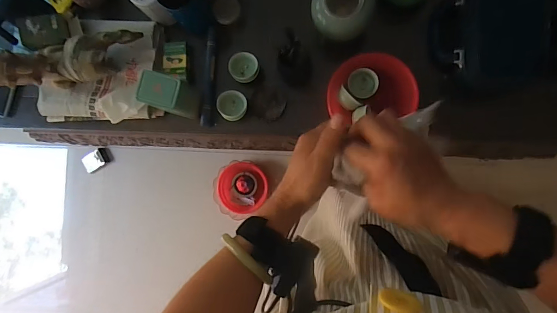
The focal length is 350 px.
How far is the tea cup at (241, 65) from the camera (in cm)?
75.5
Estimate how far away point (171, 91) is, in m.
0.690
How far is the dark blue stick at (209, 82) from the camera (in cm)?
79.5
